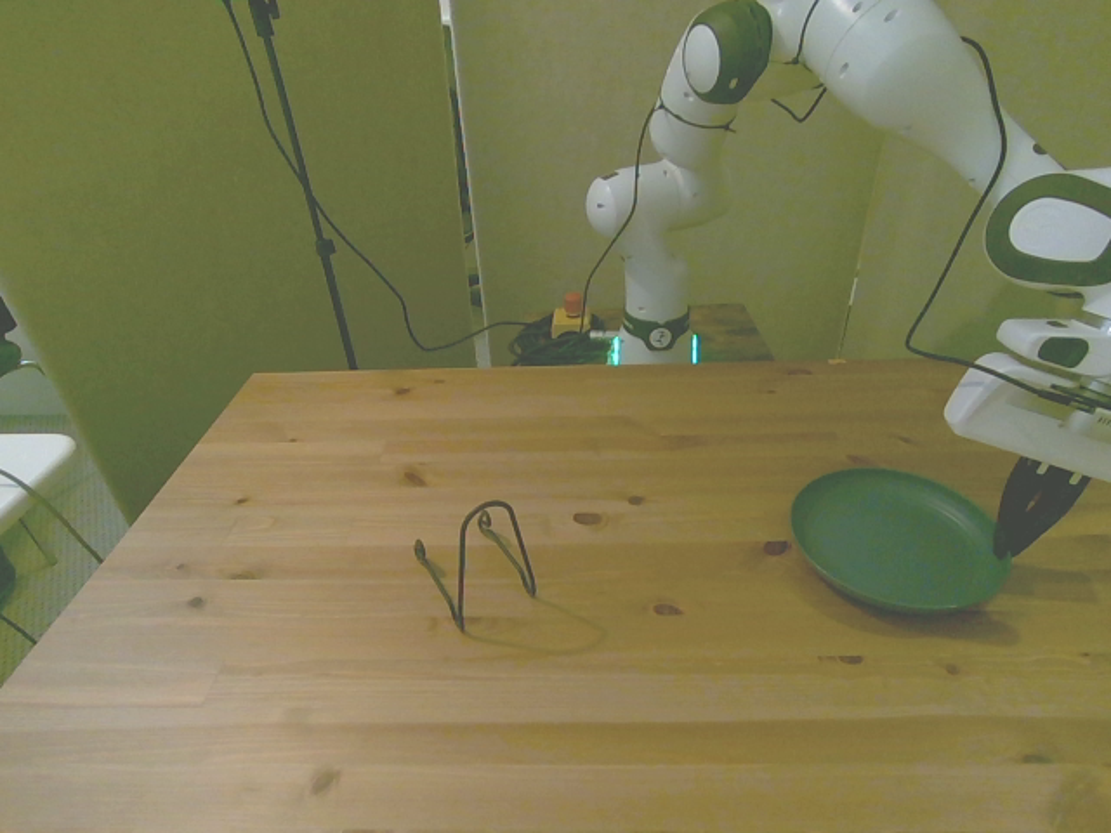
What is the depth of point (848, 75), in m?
0.635
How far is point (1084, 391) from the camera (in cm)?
53.6
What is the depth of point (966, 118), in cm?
64.4
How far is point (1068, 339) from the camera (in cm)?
51.6
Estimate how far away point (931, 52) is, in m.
0.597
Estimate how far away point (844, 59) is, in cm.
63.2
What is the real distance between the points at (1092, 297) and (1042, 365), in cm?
6.7
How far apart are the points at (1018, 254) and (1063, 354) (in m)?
0.089
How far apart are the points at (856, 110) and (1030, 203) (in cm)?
19.9
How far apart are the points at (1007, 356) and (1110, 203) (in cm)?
12.8
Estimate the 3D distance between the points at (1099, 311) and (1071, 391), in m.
0.064
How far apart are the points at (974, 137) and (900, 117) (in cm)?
8.2
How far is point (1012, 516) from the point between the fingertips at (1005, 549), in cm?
4.1
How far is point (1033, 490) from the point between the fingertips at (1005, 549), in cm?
6.7
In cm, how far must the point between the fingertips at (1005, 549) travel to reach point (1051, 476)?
8.2
